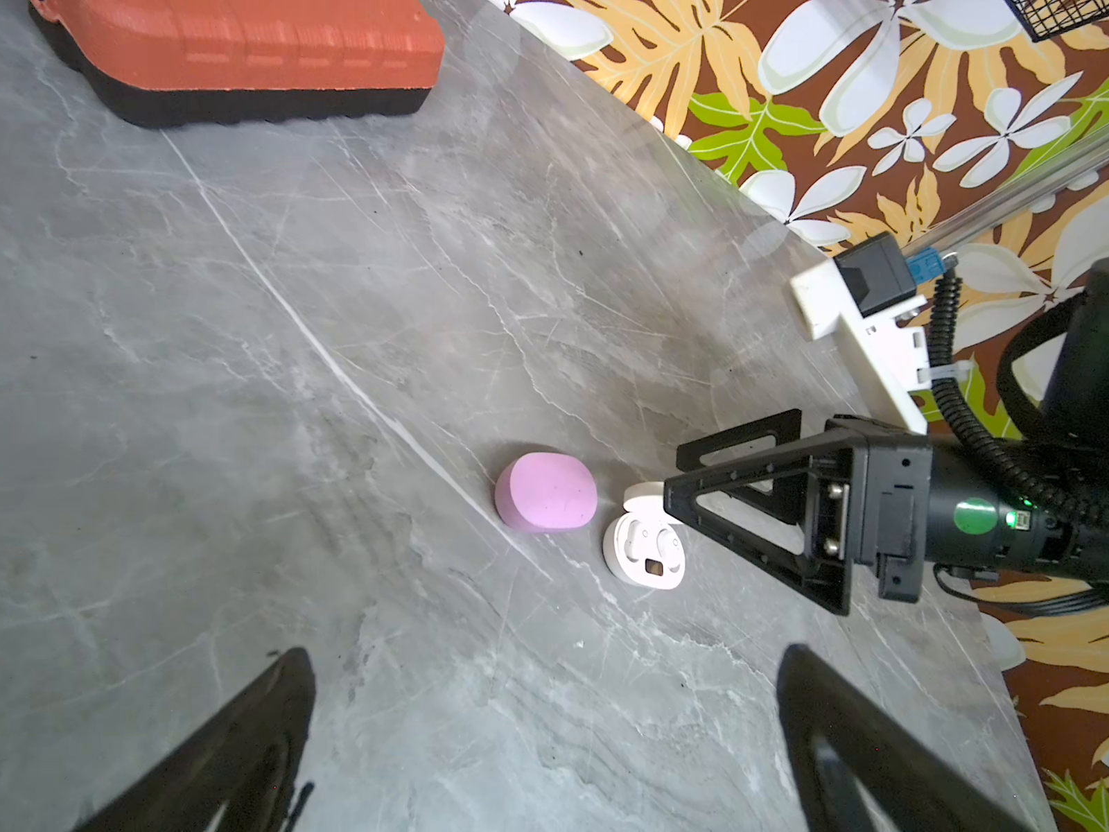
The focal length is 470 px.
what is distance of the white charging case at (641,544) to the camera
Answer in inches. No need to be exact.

11 inches

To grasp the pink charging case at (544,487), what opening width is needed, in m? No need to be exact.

0.04 metres

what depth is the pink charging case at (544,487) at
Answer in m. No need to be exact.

0.25 metres

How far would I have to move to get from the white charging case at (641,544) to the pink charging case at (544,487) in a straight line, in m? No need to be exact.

0.08 metres

